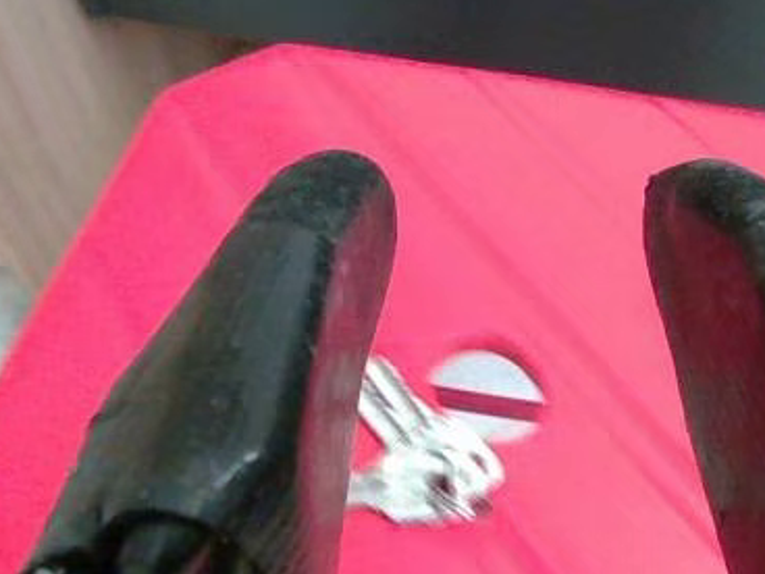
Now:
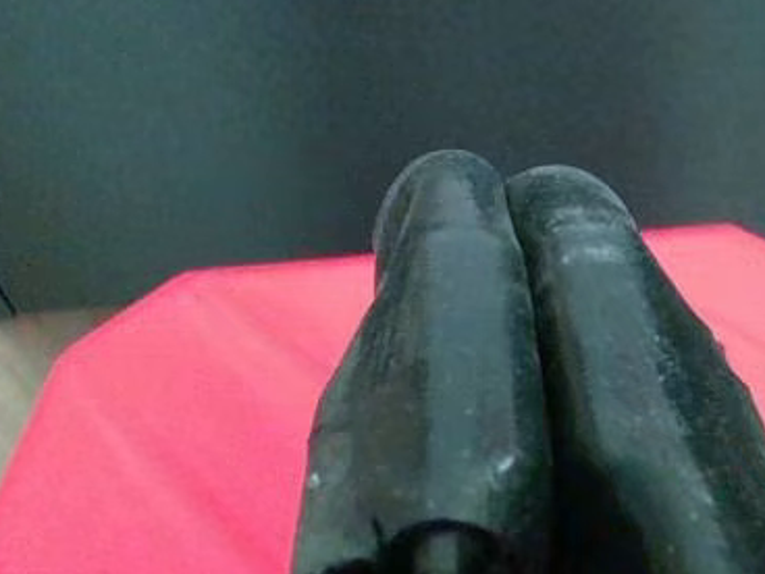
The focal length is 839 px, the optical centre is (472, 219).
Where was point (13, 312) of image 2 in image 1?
[107, 10]
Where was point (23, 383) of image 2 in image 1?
[96, 75]
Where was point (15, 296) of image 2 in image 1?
out of view
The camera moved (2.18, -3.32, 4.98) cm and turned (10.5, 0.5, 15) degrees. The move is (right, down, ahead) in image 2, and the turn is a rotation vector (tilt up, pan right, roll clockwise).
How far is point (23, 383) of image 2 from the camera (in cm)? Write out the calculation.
Match in image 1: (96, 75)
Lens distortion: small
Corrected for the turn = (96, 75) rotated by (-10.5, -0.5, -15) degrees = (84, 331)
Shift in x = 84 - 23 = 61 px
Pixels from centre = 84 - 472 = -388 px
Depth = (focal length * move right - pixels from centre * move ahead) / shift = (839 * 2.18 - (-388) * 4.98) / 61 = (1829.02 - (-1932.24)) / 61 = 3761.26 / 61 = 61.7 cm
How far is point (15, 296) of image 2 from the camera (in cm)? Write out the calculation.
Match in image 1: out of view, so can't triangulate
Estimated depth: about 57.0 cm
